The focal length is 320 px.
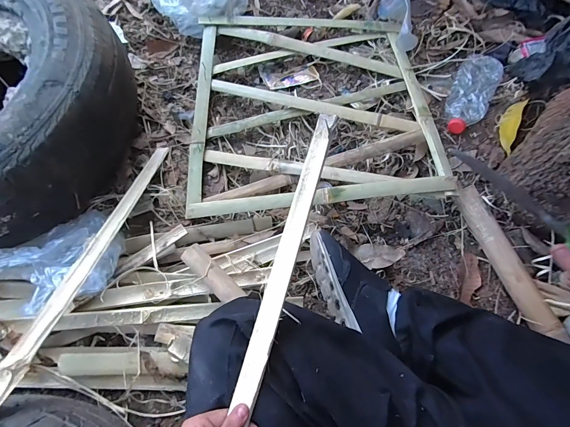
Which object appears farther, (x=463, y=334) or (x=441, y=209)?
(x=441, y=209)

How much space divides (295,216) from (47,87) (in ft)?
1.444

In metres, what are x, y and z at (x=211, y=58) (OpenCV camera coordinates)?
(-0.172, -0.361, 0.744)

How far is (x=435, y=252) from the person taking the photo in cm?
61.6

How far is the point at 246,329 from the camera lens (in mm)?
382

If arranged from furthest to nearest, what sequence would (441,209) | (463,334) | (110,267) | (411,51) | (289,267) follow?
(411,51), (441,209), (110,267), (463,334), (289,267)

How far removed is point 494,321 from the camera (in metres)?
0.470

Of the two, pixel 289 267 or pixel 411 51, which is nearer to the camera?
pixel 289 267

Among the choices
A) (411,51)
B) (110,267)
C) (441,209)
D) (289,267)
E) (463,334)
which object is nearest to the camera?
(289,267)

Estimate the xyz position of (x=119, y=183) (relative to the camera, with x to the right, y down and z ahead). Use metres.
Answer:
(-0.337, -0.062, 0.652)

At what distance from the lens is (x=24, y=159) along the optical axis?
0.464 metres

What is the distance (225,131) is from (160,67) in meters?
0.253

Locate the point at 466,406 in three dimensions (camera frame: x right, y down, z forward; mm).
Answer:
(233, 249, 413)

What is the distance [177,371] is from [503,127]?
2.529ft

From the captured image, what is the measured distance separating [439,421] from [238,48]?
2.800 feet

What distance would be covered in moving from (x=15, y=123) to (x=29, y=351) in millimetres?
322

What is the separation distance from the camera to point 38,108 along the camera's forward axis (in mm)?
482

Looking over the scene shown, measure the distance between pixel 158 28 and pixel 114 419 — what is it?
0.852m

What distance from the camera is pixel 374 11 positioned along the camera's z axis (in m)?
0.824

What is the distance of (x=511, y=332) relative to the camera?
0.453 meters

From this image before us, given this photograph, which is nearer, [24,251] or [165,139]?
[24,251]

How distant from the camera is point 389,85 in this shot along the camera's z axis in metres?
0.741

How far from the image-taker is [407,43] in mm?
746
